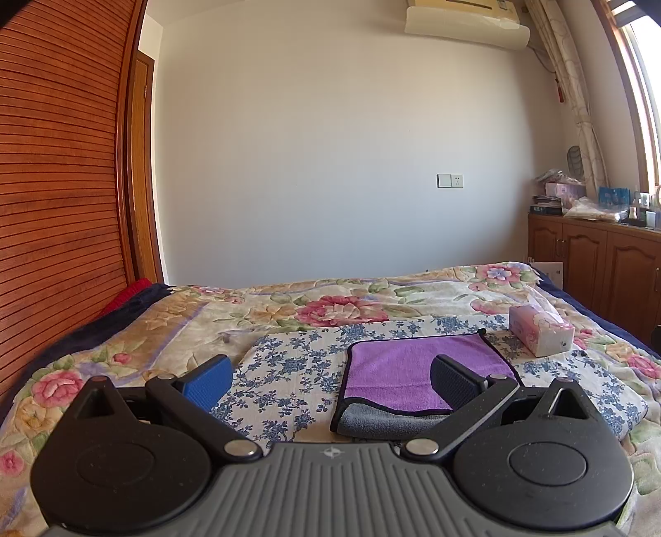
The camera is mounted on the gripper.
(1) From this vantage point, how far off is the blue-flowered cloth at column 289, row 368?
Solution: 54.1 cm
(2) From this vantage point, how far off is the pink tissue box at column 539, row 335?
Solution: 46.0 cm
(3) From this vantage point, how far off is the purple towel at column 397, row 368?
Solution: 50.5 cm
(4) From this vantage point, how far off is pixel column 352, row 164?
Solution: 171.0 cm
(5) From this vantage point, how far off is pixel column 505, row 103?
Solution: 154.0 cm
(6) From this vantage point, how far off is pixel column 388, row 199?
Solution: 175.8 cm
